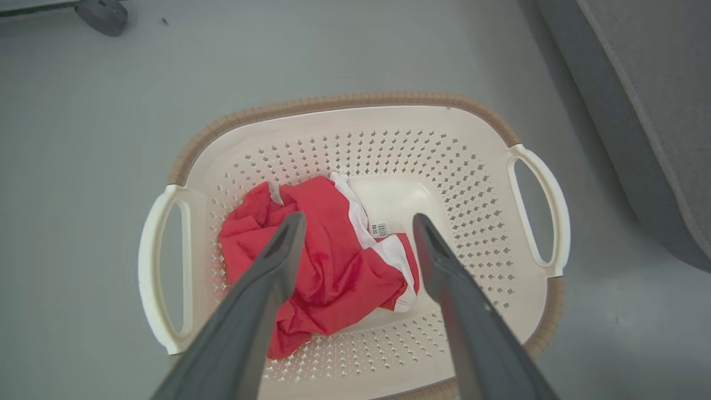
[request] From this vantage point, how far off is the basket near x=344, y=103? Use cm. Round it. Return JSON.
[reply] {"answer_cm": 24}
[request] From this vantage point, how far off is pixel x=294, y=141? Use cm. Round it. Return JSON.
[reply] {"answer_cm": 27}
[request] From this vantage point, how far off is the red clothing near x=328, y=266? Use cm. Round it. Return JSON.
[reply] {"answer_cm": 29}
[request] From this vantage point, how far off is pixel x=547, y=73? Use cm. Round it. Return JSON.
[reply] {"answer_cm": 46}
